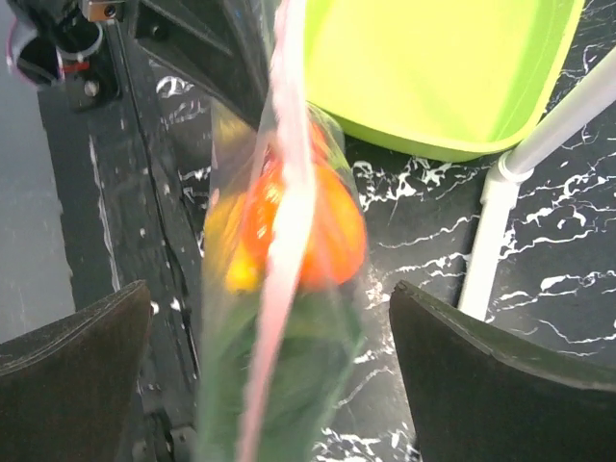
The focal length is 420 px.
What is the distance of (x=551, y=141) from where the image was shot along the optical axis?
348mm

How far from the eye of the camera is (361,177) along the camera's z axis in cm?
48.3

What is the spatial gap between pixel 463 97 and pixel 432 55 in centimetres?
6.7

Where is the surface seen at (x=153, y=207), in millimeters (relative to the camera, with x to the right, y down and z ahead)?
(-184, -28, 484)

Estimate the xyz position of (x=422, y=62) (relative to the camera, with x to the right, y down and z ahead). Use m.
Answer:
(0.137, -0.204, 0.517)

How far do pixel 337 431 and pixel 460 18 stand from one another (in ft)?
1.646

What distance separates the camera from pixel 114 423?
109 mm

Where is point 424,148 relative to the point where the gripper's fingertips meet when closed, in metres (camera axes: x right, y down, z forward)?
(0.130, -0.103, 0.282)

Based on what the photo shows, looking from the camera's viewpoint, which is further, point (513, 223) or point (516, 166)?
point (513, 223)

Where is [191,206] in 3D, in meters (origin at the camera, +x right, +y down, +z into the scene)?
(-0.137, -0.029, 0.480)

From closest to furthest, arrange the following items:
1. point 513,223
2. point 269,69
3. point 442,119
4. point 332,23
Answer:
point 269,69 < point 513,223 < point 442,119 < point 332,23

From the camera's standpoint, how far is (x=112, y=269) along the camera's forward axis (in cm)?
46.1

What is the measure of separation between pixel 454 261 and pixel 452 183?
8.8cm

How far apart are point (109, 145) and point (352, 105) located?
306 millimetres

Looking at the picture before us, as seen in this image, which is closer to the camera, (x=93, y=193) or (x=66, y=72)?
(x=93, y=193)

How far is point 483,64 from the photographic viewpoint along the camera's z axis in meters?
0.512

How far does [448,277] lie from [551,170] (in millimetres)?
168

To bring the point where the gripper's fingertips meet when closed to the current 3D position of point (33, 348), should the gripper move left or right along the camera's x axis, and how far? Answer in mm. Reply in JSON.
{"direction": "left", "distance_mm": 42}

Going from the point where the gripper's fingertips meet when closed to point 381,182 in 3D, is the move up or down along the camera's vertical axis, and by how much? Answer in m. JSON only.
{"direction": "up", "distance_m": 0.075}

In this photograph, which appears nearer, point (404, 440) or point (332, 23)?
point (404, 440)

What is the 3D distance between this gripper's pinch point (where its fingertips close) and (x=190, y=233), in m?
0.352

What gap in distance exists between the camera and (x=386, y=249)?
459 millimetres

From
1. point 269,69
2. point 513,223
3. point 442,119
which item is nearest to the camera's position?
point 269,69

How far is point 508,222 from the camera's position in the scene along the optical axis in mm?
462

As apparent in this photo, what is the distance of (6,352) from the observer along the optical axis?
7.8cm

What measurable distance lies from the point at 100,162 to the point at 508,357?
525 mm

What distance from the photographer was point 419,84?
0.509m
